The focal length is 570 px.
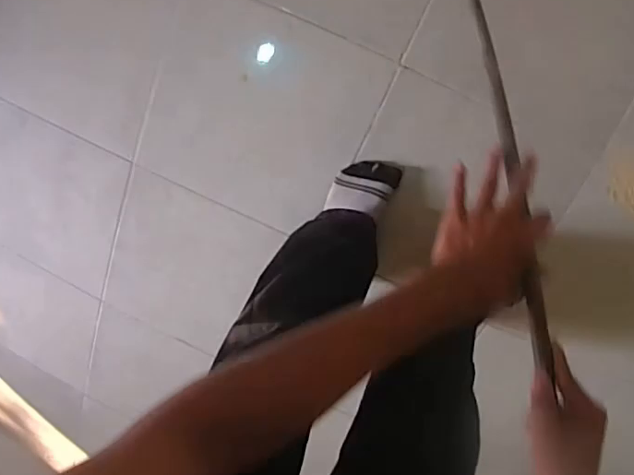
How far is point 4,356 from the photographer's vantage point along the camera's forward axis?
170.2cm

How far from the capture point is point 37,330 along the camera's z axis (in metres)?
1.539

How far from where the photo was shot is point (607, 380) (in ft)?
4.008

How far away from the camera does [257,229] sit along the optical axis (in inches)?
45.21

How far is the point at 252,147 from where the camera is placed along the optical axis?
3.508 ft

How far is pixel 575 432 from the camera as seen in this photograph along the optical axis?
416 mm

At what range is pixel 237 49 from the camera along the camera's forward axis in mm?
977

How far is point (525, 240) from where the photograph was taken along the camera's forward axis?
500mm

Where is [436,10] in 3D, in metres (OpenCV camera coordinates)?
(0.202, -0.380, 0.884)

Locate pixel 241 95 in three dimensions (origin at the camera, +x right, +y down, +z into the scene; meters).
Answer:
(-0.140, -0.261, 1.018)

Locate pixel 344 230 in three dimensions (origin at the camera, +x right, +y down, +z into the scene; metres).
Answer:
(0.050, -0.012, 1.022)

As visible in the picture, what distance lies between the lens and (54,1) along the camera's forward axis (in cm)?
99.3
